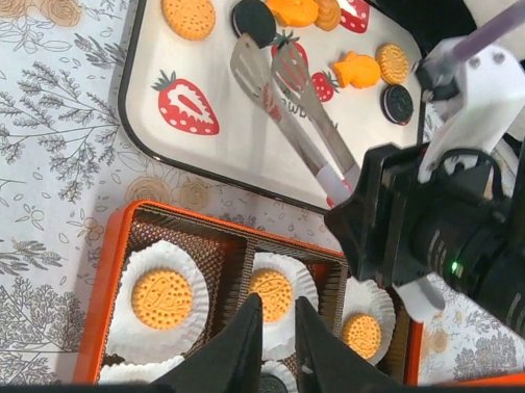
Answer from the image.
> Which horizontal way, in image terms, does the white fluted paper cup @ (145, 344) need to be moved to align with the gripper?
right
> Which lateral direction should the end effector move to line up with the strawberry-print tray @ (197, 126)?
left
> Left or right: which lateral move takes the gripper away from the orange-yellow cookie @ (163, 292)?
right
> Starting at the orange-yellow cookie in the picture, would you move down or up to reach the strawberry-print tray @ (197, 126)?
up
> Starting at the white fluted paper cup in the picture, would you move down or up to reach the strawberry-print tray @ (197, 126)?
up
